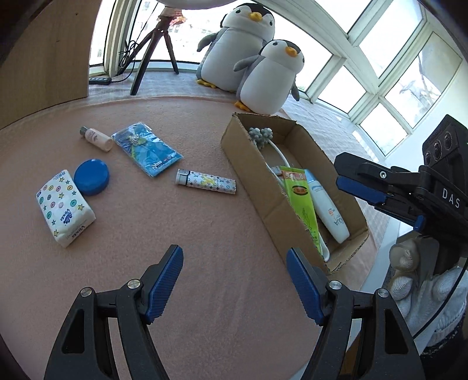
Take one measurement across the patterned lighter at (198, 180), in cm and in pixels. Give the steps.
Real size ~ 8.2 cm
Endpoints: (176, 176), (236, 188)
Size in pixels = sqrt((236 - 176)**2 + (188 - 176)**2) = 61 px
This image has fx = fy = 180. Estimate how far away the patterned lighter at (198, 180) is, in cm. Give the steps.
Depth = focal length * real size / size in pixels = 180 * 8.2 / 61 = 24.2 cm
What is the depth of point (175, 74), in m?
0.406
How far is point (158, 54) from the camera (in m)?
0.365
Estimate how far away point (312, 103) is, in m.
0.804
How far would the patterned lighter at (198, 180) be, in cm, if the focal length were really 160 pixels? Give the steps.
Depth = focal length * real size / size in pixels = 160 * 8.2 / 61 = 21.5 cm
